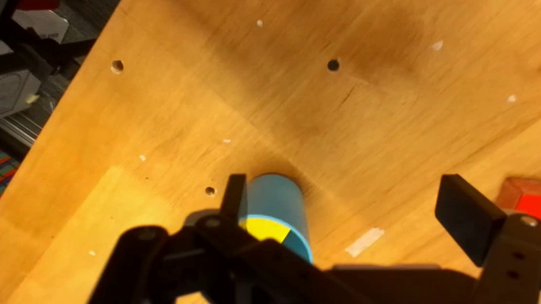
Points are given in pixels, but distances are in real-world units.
The point at <509, 132> and the point at <40, 167> sit about 43.9 centimetres from each other.
In camera coordinates, the point at <343, 146> has a depth of 31.4 centimetres.
The depth of the point at <242, 94> is 30.7 centimetres.
The camera depth at the point at <176, 67> is 30.6 centimetres.
The estimated distance from the point at <441, 16> to the point at <343, 146> is 12.6 centimetres.
In this photo, of the point at <40, 167> and the point at <509, 132>, the more distant one is the point at <40, 167>.
The point at <420, 300> appears at a camera distance of 8.3 centimetres.
